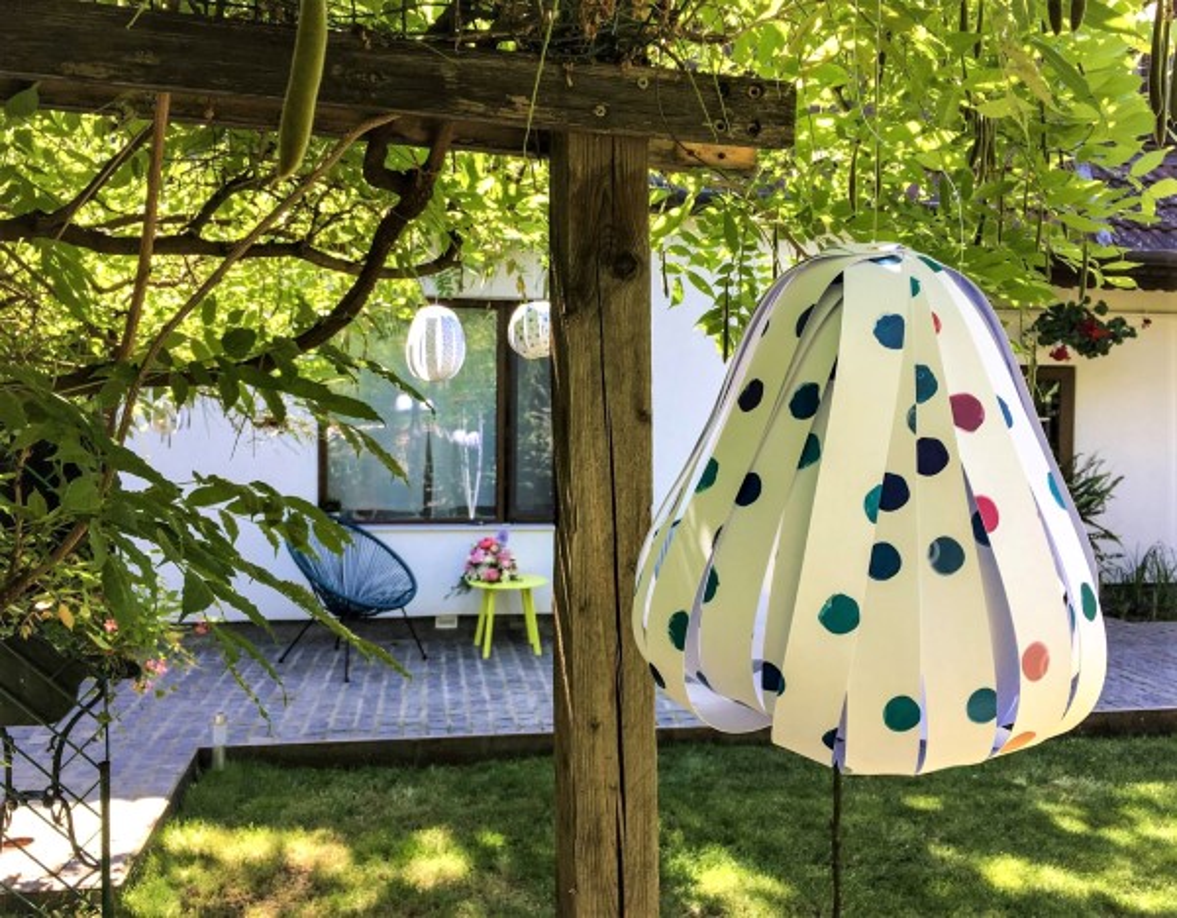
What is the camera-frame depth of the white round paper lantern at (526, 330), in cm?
538.3
